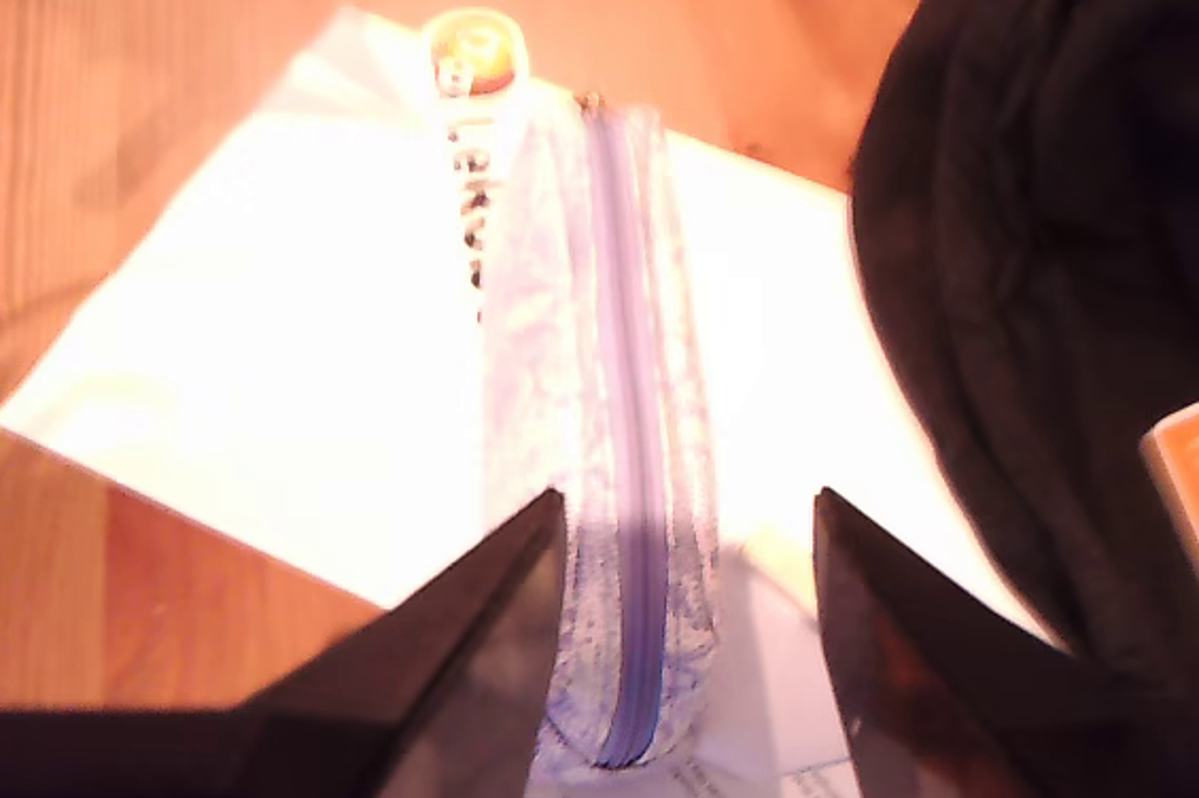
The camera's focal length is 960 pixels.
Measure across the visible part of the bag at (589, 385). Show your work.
Real size: about 17.9 cm
Endpoints: (559, 111), (631, 765)
Size in the image = sqrt((631 - 559)^2 + (765 - 111)^2) = 658 px
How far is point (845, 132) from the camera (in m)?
0.397
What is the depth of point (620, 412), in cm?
23.2
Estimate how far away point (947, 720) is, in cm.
8.4
